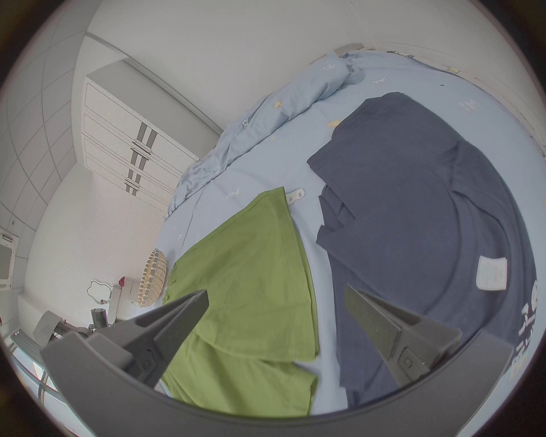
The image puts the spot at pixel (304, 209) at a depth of 24 centimetres.
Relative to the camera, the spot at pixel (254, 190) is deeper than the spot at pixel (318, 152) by 10 centimetres.
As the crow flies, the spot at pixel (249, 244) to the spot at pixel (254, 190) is 15 centimetres.
